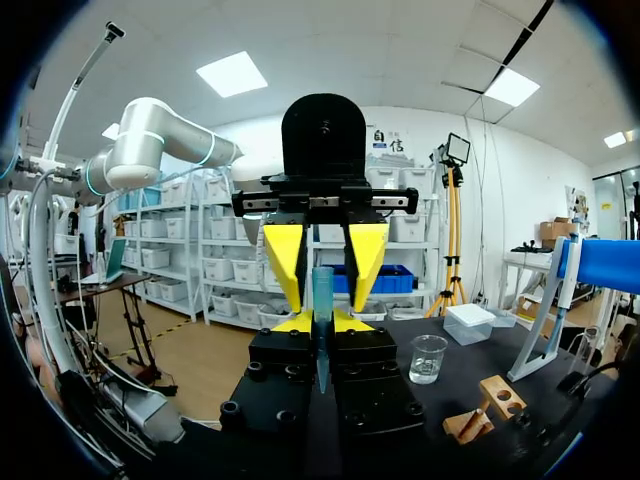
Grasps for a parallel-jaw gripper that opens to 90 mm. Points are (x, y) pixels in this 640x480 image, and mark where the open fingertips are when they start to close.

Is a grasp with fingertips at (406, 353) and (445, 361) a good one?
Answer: Yes

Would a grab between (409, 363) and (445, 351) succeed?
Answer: Yes

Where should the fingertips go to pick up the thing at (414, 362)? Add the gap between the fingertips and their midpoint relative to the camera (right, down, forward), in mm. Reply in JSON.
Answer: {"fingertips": [[403, 353], [449, 358]], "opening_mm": 90, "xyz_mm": [188, 227, 308]}

